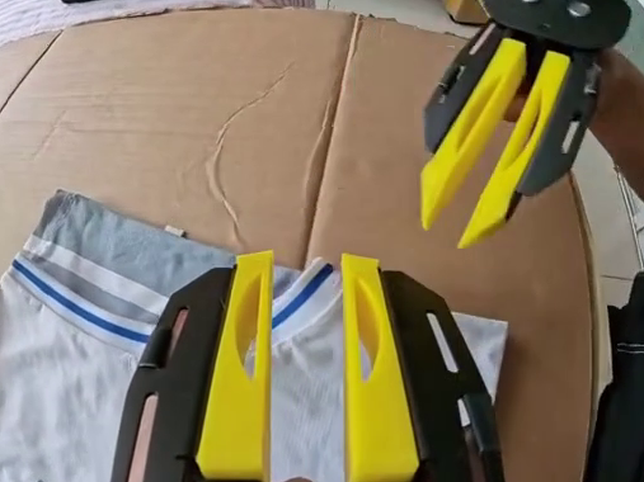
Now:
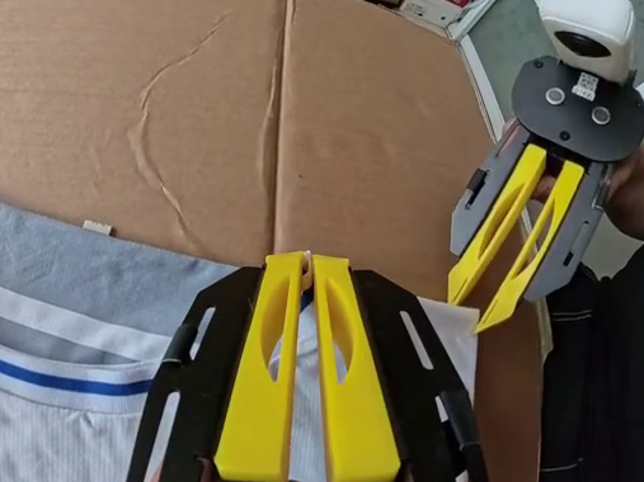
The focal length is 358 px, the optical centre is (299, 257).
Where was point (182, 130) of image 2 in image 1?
[246, 158]
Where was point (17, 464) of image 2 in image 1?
[83, 387]
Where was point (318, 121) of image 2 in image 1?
[363, 146]
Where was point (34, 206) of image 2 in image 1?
[133, 213]
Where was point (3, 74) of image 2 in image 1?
[119, 118]
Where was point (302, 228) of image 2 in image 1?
[337, 237]
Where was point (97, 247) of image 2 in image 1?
[169, 244]
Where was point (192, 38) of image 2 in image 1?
[262, 84]
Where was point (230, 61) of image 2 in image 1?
[292, 101]
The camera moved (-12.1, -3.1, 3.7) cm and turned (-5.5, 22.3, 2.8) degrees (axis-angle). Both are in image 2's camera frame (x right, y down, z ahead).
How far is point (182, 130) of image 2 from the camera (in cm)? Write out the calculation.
In image 1: (246, 158)
Lens distortion: too large to triangulate
Depth by eye ~ 34.3 cm
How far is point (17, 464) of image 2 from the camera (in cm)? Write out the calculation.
In image 1: (83, 387)
Lens distortion: too large to triangulate
Depth by eye ~ 19.5 cm
